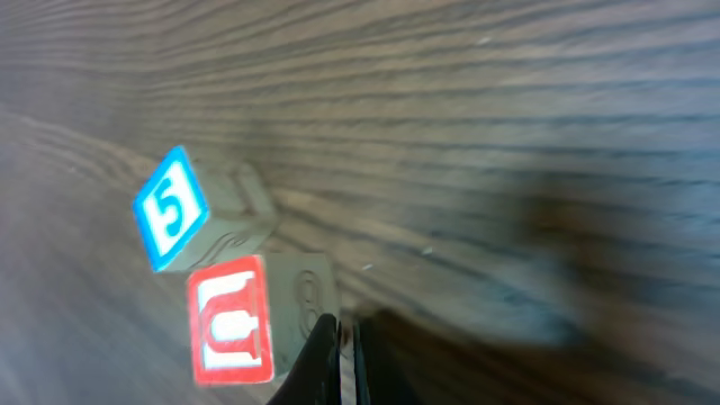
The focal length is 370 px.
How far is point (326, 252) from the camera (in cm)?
11.6
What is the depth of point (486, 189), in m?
0.093
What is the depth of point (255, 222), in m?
0.120
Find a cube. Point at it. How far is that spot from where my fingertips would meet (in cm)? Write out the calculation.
Where the fingertips would meet: at (356, 334), depth ≈ 9.5 cm
Cube: at (206, 215), depth ≈ 10.4 cm
Ahead = object depth − fingertip depth = 10.4 − 9.5 = 0.9 cm
Right of the fingertips ≈ -4.3 cm
Down from the fingertips ≈ -3.1 cm
Distance = √(ahead² + right² + down²) = √(0.9² + (-4.3)² + (-3.1)²) = 5.4 cm
